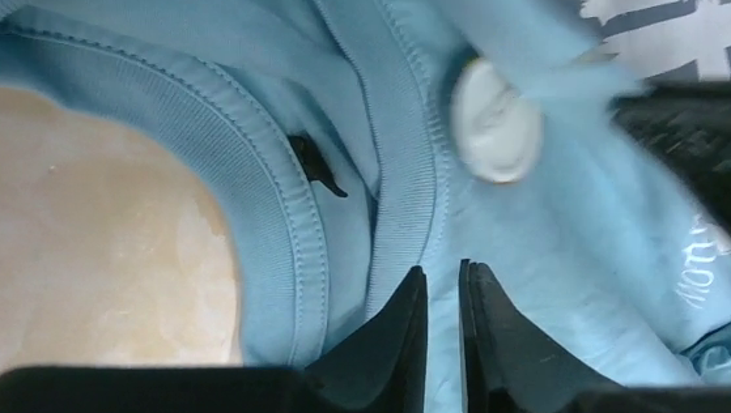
* **collar (x, y):** (404, 222)
* **the surface at (16, 177) distance from lens:** 15.2 cm
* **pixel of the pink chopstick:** no pink chopstick in view
* **the surface at (47, 231) observed depth:** 16.0 cm
